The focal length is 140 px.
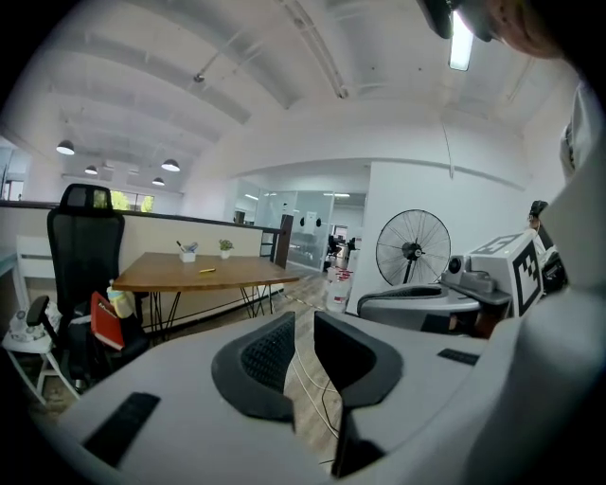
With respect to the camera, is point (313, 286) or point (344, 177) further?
point (344, 177)

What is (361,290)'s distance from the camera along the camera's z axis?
1663mm

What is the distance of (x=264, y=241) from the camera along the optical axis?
6.583ft

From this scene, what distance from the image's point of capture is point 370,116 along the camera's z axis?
1.567m

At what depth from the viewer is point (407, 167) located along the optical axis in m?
1.390

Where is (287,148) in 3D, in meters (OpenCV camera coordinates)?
(-0.278, -1.626, 2.252)

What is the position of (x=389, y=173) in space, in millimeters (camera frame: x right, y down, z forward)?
(1066, -820, 1508)

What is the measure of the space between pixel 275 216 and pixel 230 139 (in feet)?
9.090

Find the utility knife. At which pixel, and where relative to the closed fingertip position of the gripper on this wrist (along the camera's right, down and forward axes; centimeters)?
(206, 271), offset (-56.1, 12.6, 60.9)

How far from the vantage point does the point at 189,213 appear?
14.488 feet

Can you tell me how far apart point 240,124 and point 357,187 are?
3532 millimetres

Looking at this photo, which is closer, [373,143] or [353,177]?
[373,143]

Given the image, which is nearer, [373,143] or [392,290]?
[392,290]

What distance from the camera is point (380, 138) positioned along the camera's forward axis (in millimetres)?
1519

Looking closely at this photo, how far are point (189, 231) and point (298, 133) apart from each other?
90.73 inches

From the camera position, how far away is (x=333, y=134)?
1839 mm

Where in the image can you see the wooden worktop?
(152,277)

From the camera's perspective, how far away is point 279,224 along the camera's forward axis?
4.782m

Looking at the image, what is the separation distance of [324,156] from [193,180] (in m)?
5.206
